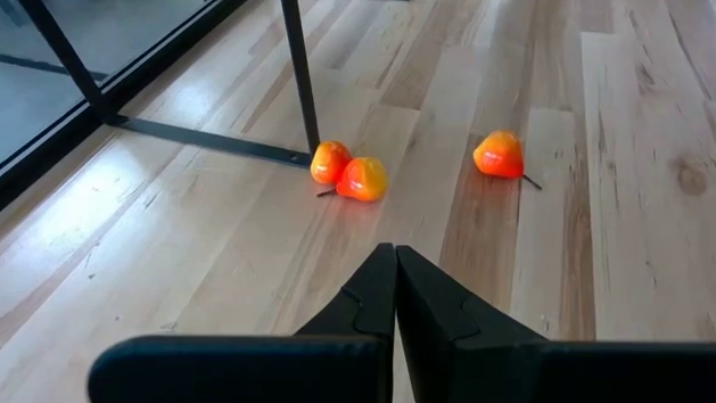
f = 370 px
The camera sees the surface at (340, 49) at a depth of 39.2 cm.
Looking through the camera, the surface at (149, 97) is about 35.7 cm away.
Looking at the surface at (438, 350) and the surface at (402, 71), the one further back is the surface at (402, 71).
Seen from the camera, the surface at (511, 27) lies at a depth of 39.9 cm.
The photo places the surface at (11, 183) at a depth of 28.2 cm.
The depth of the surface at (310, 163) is 28.4 cm.
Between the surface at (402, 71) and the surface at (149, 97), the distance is 24.7 cm.
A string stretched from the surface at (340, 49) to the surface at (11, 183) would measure 30.9 cm.
